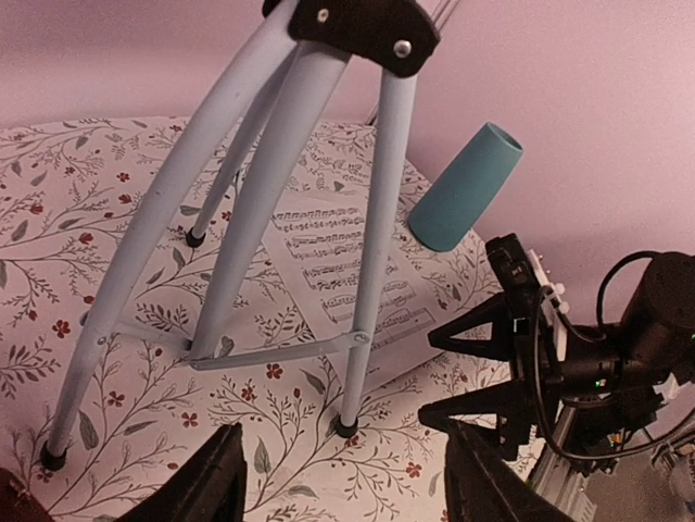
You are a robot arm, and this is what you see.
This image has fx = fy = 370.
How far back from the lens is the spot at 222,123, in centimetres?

10.6

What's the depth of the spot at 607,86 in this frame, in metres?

0.517

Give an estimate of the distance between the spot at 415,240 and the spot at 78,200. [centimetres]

48.4

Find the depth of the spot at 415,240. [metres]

0.591

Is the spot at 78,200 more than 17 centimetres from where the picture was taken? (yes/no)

Yes.

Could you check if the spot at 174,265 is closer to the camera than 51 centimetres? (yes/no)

Yes.

